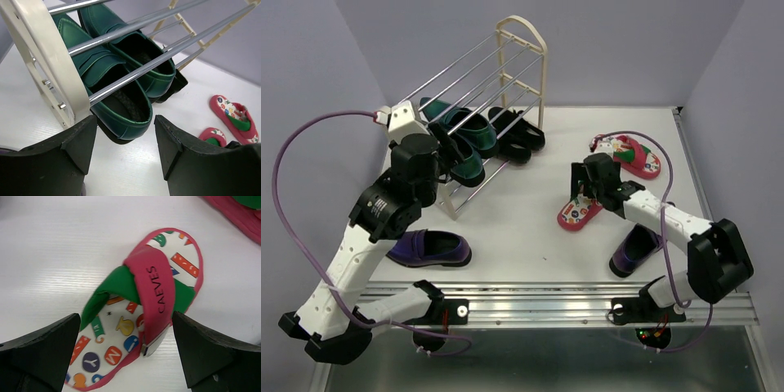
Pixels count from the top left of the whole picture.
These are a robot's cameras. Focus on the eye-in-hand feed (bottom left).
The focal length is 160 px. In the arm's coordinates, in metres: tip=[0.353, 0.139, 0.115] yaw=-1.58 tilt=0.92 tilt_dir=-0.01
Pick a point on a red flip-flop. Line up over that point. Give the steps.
Red flip-flop: pixel (155, 277)
Spot straight below the gripper: (127, 312)
Offset right in the image ≈ 0.029 m
Offset up in the image ≈ 0.036 m
Image right, in the arm's axes = (cos(yaw), sin(yaw)) = (cos(-1.58), sin(-1.58)) = (-0.009, -1.000)
Image up, in the arm's axes = (-sin(yaw), cos(yaw)) = (1.000, -0.009)
Move = offset right × image right + offset up × image up = 0.029 × (-0.009, -1.000) + 0.036 × (1.000, -0.009) = (0.036, -0.029) m
Goal = tip + move = (0.353, 0.139) + (0.036, -0.029) = (0.389, 0.110) m
Length of the move = √(0.036² + (-0.029)²) = 0.046 m
Already lined up (within 0.02 m)? 0.046 ≥ 0.02, so no
